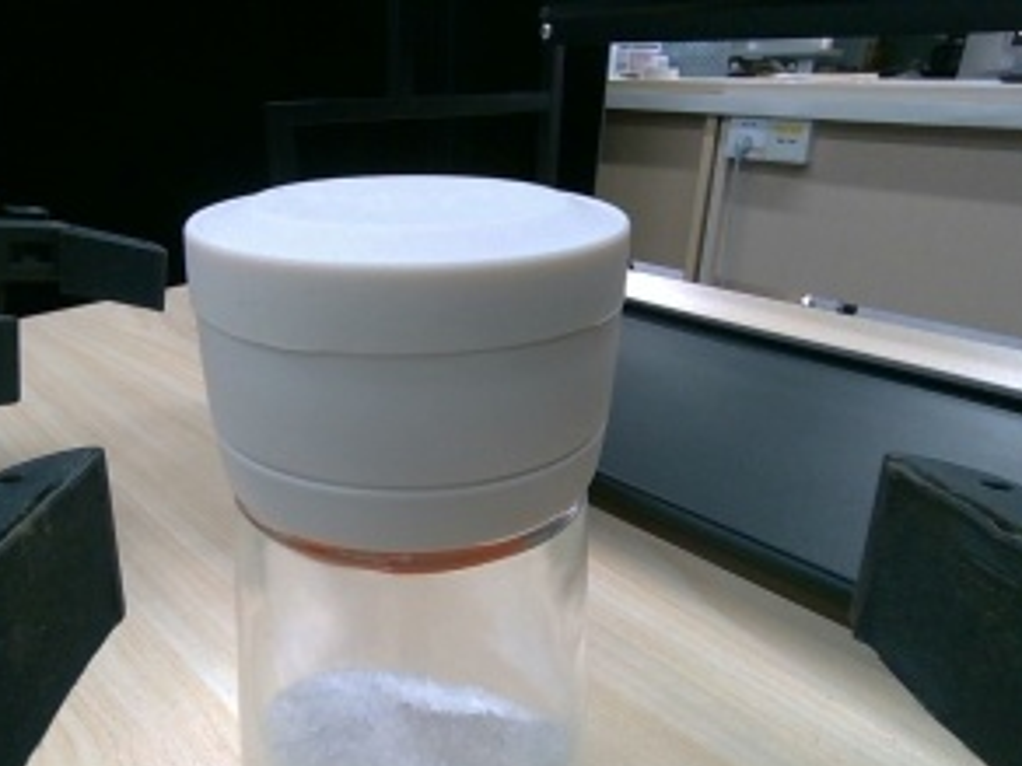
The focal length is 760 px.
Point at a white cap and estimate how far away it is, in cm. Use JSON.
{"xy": [411, 295], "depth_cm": 7.4}
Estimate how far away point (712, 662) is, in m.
0.22
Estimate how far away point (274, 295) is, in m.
0.08
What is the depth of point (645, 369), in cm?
40.1
